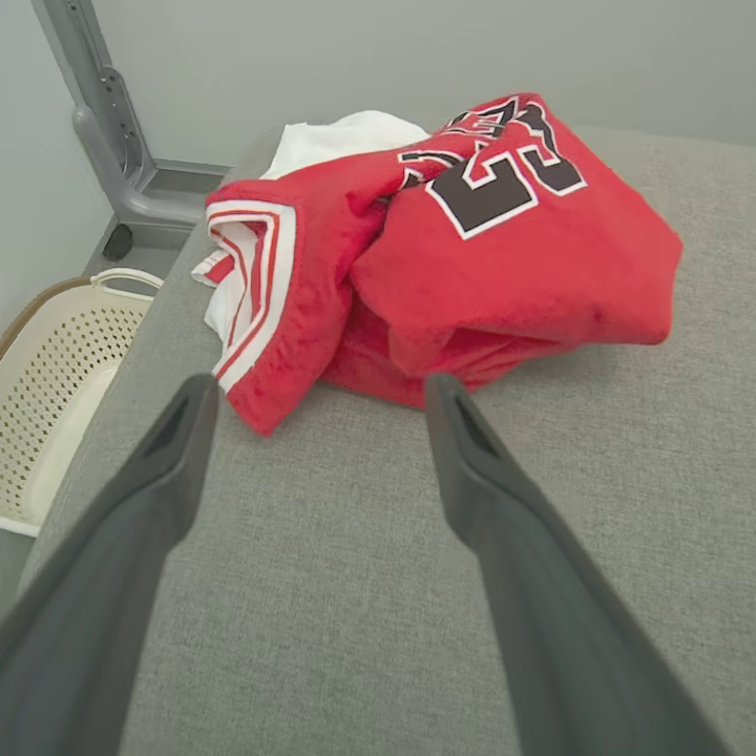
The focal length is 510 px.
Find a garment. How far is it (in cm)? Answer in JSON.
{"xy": [457, 253], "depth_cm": 22.2}
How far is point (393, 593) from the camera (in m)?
0.232
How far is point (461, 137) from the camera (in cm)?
26.1
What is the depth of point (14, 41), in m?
0.574
